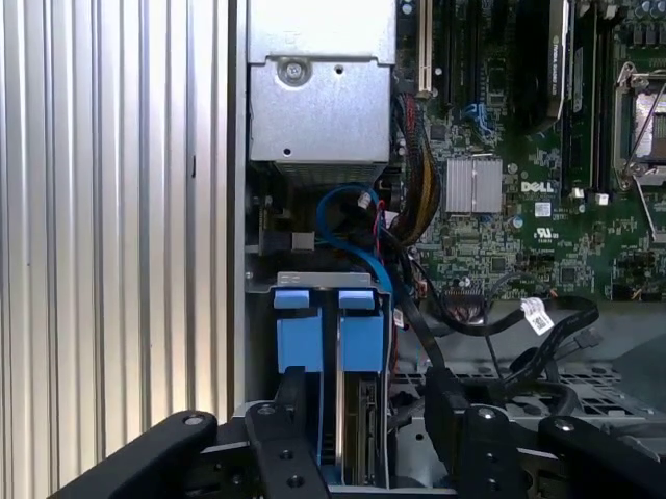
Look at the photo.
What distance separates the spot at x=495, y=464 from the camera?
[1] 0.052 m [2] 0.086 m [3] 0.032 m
2
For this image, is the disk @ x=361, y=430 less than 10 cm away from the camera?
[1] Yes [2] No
2
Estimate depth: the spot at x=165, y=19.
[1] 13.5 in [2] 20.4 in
1
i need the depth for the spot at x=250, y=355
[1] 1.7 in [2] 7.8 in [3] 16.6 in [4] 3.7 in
2
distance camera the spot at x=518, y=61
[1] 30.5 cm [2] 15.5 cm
1
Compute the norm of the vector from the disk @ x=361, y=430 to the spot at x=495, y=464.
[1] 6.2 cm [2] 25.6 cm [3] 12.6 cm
3
